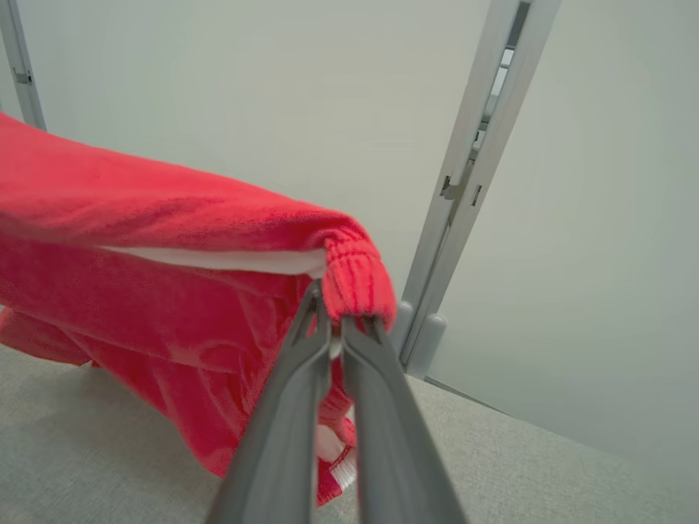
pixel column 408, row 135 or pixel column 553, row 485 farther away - pixel column 408, row 135
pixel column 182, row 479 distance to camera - 0.289m
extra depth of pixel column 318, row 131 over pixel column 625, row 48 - 0.171m
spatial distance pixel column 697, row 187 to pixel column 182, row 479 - 0.699m
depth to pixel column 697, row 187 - 0.515m
